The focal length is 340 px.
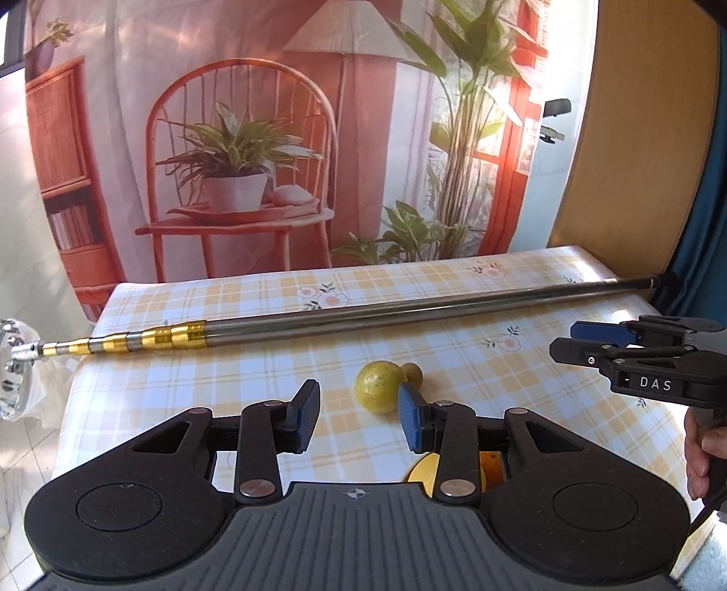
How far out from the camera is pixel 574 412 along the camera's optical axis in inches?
11.91

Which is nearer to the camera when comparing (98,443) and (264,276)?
(98,443)

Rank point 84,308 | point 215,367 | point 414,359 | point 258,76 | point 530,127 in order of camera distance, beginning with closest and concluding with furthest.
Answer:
point 215,367
point 414,359
point 258,76
point 530,127
point 84,308

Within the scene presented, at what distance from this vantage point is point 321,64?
531 mm

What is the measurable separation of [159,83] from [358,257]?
2.039ft

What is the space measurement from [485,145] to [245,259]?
2.069 feet

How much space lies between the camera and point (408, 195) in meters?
0.76

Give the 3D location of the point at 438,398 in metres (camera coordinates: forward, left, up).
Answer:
(0.321, -0.081, -0.090)

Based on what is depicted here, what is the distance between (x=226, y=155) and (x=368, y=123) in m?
0.30

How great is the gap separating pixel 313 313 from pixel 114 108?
0.62 m

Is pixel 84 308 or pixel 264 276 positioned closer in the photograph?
pixel 264 276

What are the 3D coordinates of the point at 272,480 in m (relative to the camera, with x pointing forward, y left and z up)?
(0.063, 0.018, -0.036)

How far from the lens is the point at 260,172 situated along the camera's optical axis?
0.65 m

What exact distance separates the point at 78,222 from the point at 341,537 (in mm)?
890

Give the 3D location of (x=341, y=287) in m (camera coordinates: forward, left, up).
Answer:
(0.460, 0.020, 0.025)

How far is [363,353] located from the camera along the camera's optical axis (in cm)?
36.2

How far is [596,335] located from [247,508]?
278mm

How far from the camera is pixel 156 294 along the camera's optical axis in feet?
1.39

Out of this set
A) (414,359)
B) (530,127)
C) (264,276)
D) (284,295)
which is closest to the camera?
(414,359)

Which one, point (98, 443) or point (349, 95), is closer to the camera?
point (98, 443)

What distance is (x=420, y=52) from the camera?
1.768 feet

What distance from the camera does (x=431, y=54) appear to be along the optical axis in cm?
54.5

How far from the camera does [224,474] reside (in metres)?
0.24
